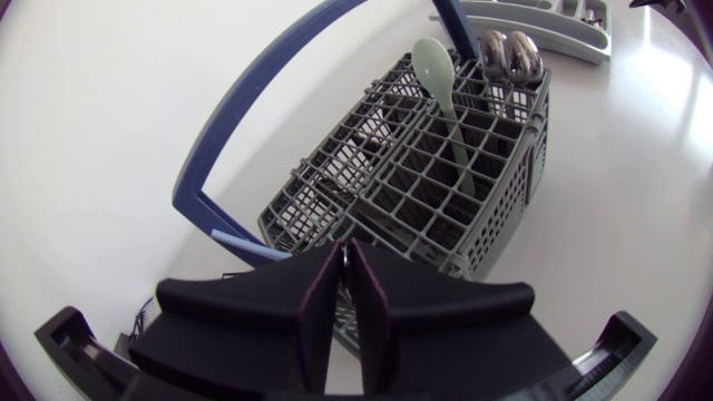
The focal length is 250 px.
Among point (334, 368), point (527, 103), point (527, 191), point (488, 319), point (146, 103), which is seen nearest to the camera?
point (488, 319)

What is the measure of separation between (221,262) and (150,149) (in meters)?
0.293

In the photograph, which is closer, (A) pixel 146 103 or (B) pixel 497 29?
(B) pixel 497 29

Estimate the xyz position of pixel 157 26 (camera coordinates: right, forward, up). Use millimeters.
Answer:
(-389, 337, 322)

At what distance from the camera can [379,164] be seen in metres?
0.157

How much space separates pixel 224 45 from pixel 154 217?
0.432 metres

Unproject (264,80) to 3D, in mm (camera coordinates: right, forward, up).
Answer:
(-32, 91, 40)

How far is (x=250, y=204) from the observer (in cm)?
45.7

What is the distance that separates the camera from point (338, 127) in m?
0.210

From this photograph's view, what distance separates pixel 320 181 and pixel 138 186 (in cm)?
51.5

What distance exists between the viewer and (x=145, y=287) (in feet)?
1.624

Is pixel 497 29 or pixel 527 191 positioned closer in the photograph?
pixel 527 191

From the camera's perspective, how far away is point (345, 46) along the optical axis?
0.613 m

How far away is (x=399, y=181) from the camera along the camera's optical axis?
0.147 m

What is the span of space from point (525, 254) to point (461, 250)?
5.14 inches

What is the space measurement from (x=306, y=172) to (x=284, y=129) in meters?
0.396

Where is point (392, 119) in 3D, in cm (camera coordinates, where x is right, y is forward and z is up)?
(3.5, 18.4, 4.7)

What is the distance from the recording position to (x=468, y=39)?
0.154 m

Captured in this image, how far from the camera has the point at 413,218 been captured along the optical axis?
129 mm

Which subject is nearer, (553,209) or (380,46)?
(553,209)

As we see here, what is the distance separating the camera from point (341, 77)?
57.1 centimetres

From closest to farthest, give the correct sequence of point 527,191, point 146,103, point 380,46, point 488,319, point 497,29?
point 488,319
point 527,191
point 497,29
point 146,103
point 380,46

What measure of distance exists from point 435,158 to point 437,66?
0.056m
